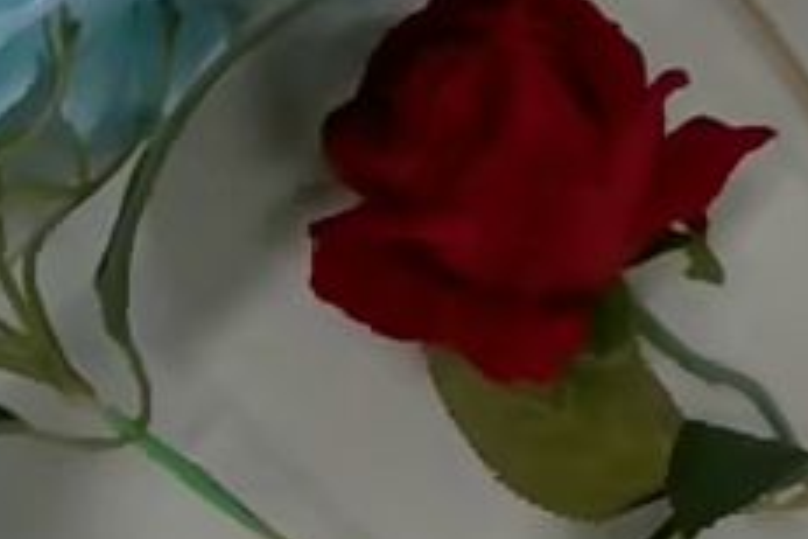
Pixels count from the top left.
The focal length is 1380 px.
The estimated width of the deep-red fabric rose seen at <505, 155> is 6.9 centimetres.
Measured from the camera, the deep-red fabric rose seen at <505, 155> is 25.7 centimetres away.
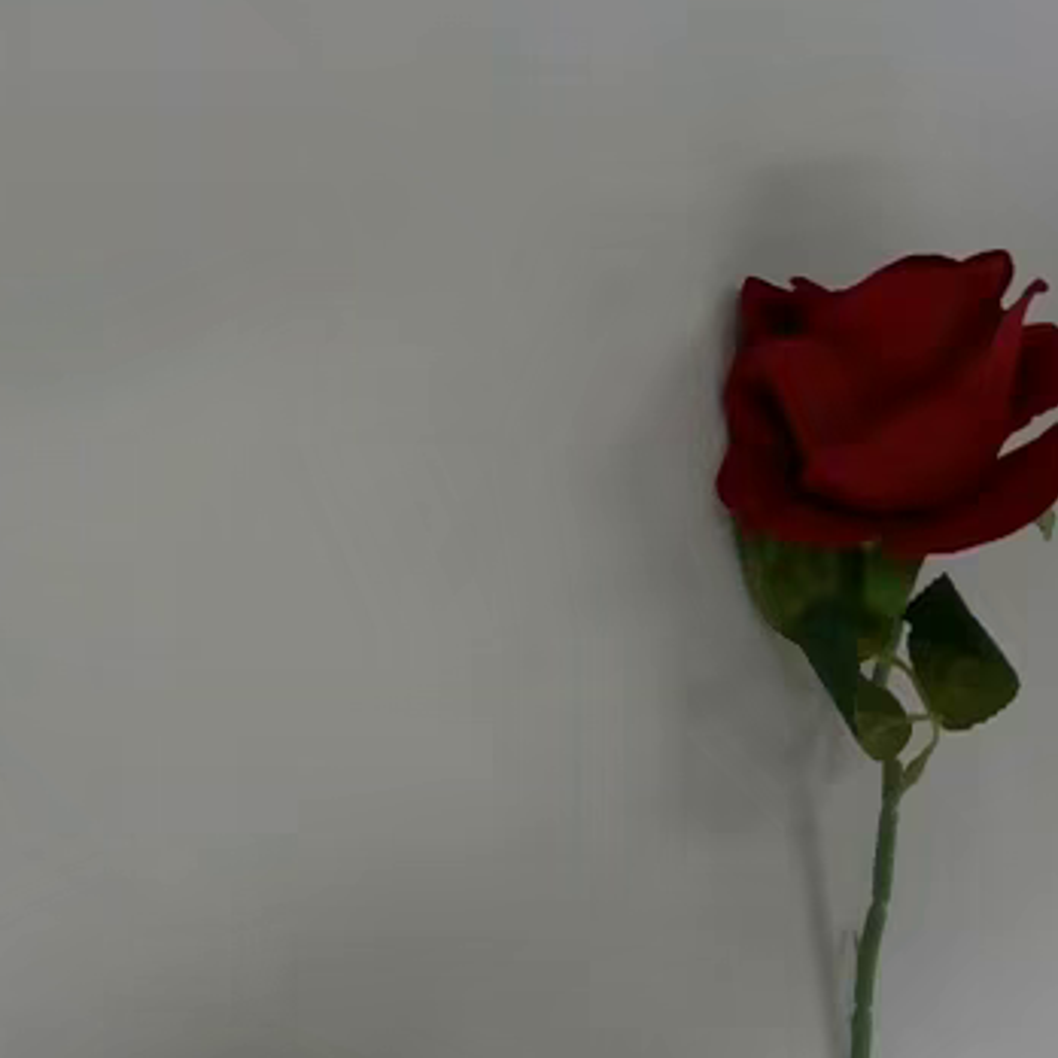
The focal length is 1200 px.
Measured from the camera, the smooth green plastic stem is 35.6 centimetres away.
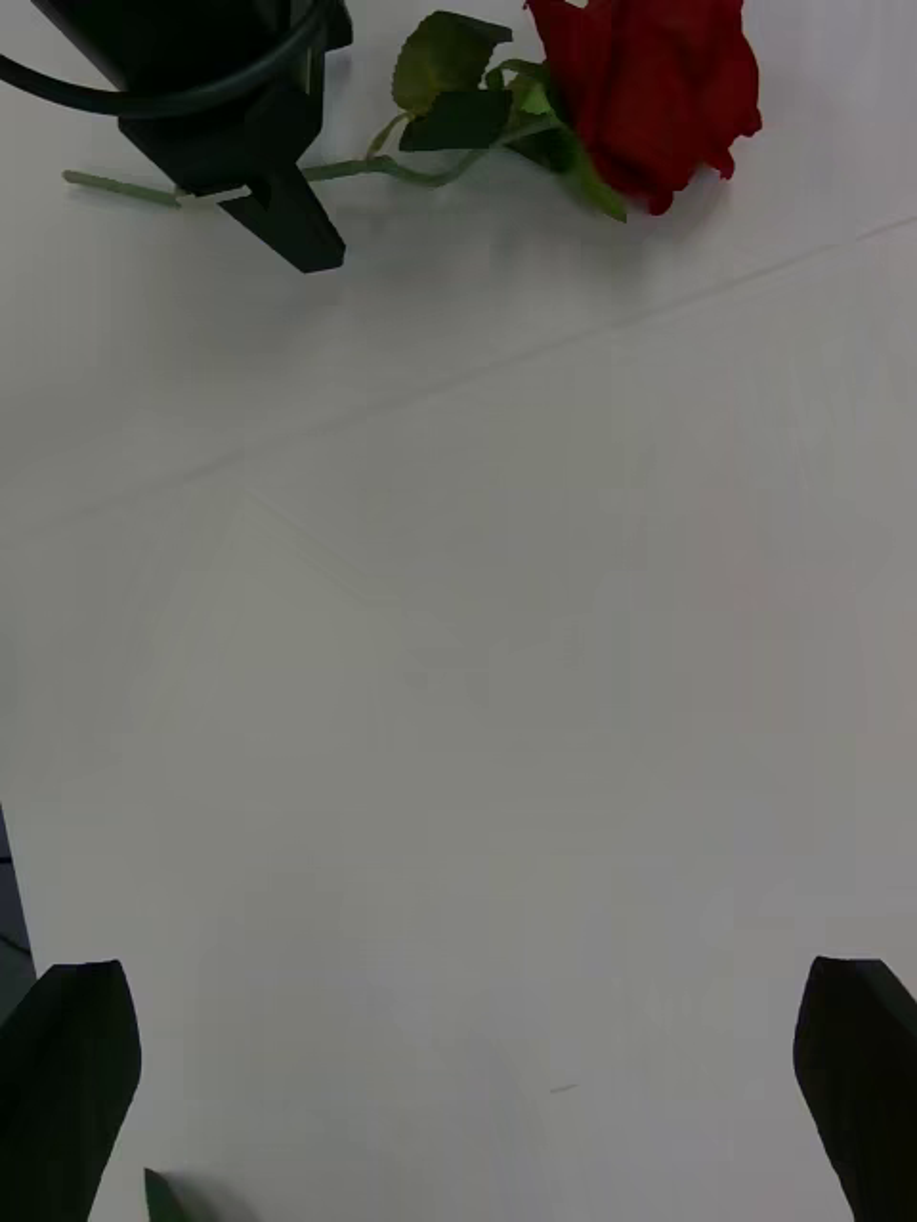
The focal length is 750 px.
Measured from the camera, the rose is 24.5 centimetres away.
